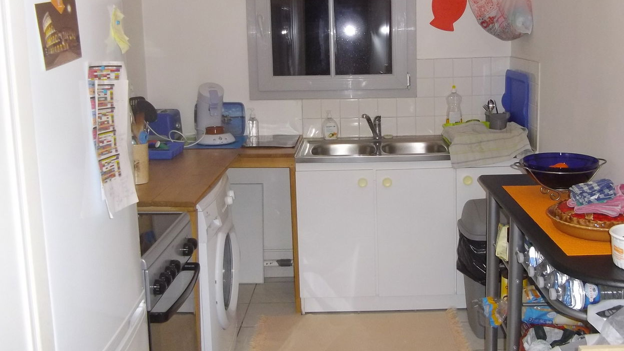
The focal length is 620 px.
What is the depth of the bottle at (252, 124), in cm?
357.2
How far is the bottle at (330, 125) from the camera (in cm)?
359.4
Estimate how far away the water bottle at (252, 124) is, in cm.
357.2
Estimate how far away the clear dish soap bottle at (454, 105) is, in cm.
359.6
